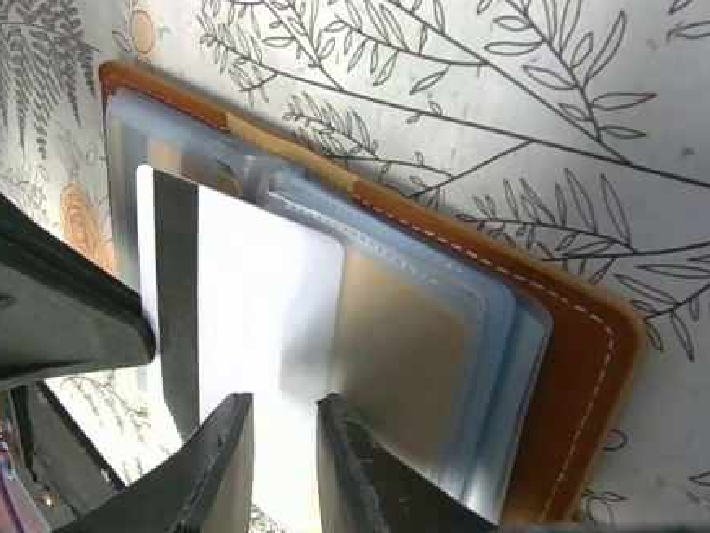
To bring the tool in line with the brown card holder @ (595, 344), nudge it right.
